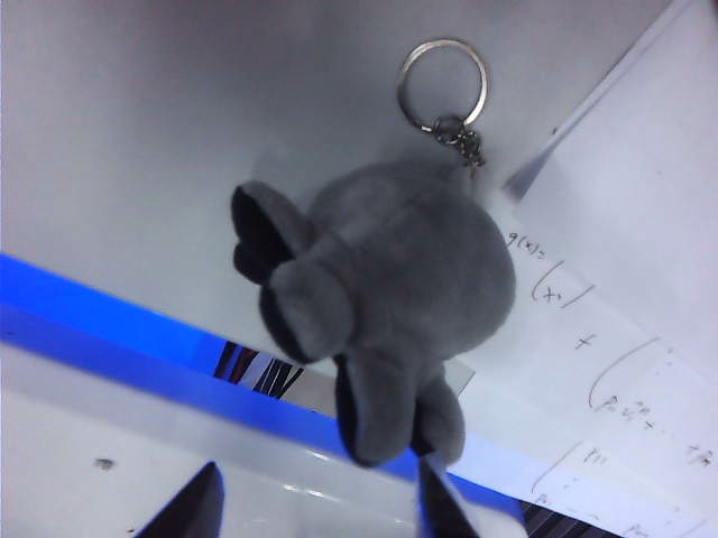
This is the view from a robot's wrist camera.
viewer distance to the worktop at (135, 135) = 0.155 meters
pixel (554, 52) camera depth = 0.141 meters
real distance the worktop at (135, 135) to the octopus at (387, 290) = 0.098 meters
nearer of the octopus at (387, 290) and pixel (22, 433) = The octopus at (387, 290)
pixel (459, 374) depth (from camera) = 0.191 meters
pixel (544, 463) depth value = 0.210 meters
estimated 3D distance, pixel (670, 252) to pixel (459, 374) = 0.082 meters
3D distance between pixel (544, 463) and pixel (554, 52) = 0.157 meters
